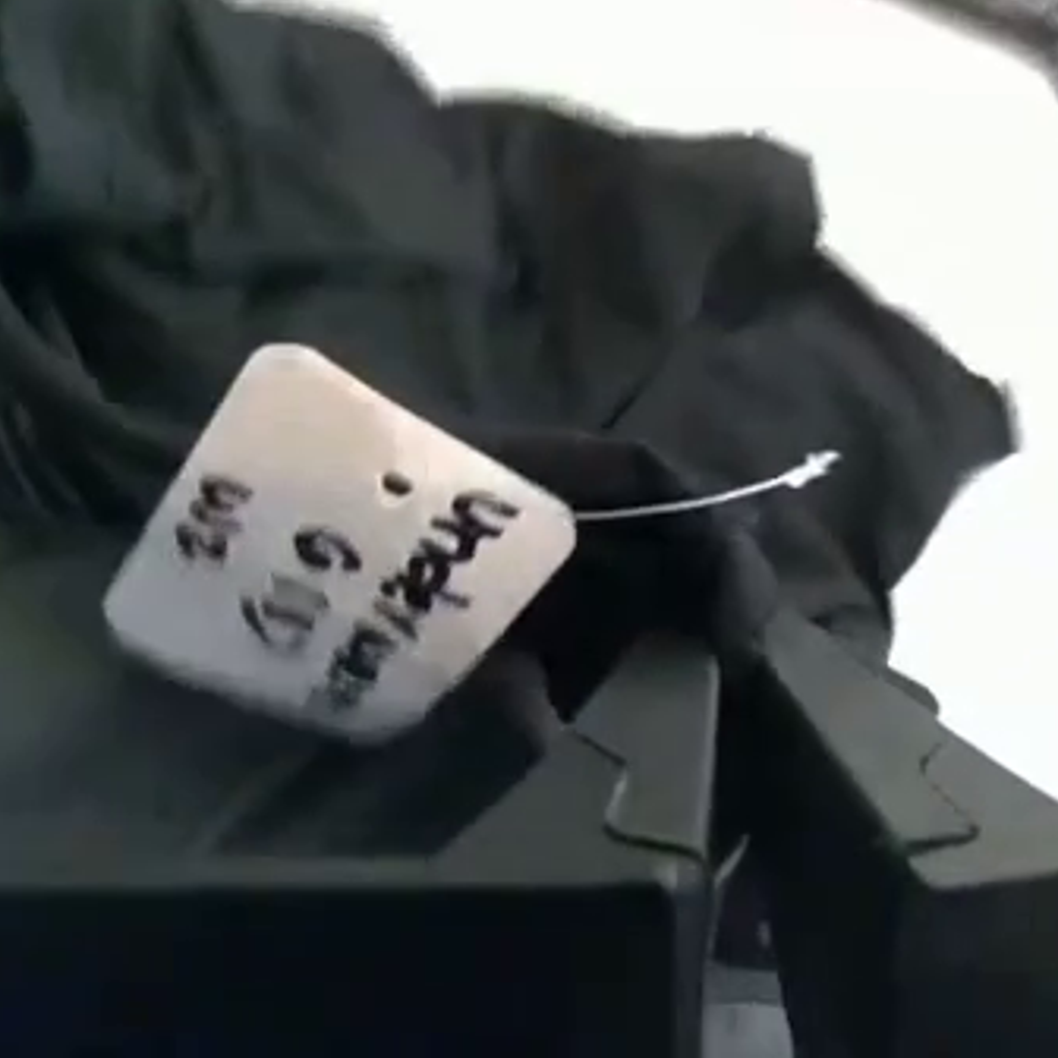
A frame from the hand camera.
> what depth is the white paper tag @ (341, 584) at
4.7 inches.
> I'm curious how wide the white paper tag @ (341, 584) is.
1.6 inches.
